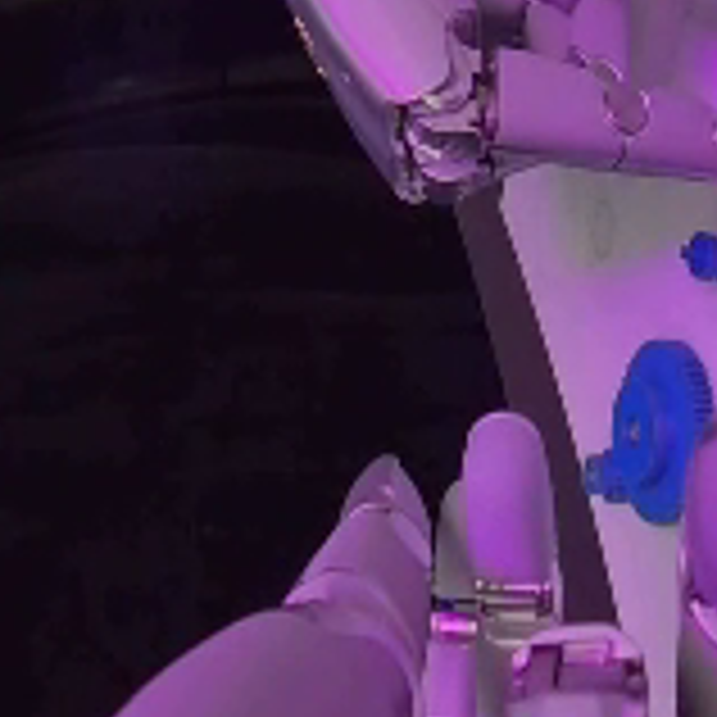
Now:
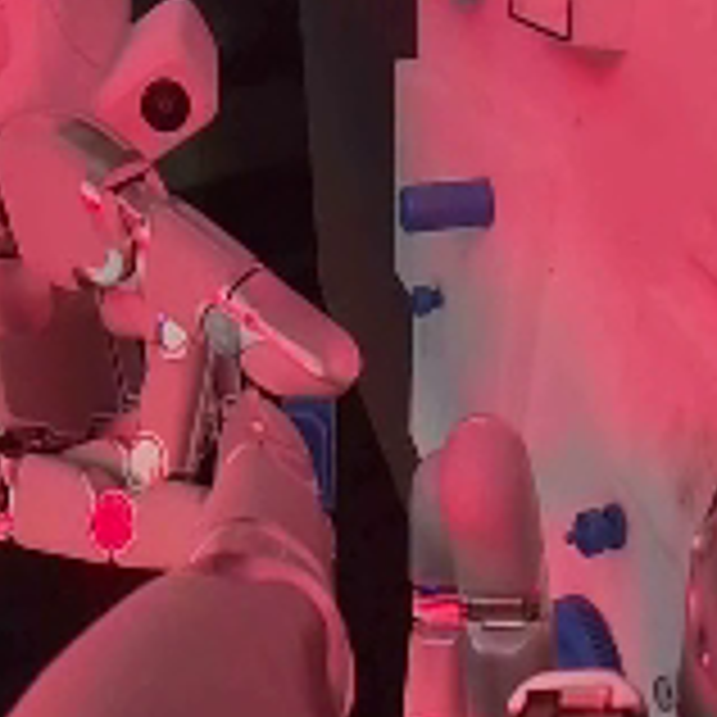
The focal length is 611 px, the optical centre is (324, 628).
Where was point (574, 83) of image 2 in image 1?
out of view
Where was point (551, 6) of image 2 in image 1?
out of view
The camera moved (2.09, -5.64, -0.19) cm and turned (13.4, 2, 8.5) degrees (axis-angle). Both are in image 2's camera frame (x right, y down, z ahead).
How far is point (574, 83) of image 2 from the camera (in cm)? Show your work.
Match in image 1: out of view, so can't triangulate
Depth ≈ 15.9 cm
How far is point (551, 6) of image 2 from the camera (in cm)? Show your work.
Match in image 1: out of view, so can't triangulate
Depth ≈ 13.2 cm
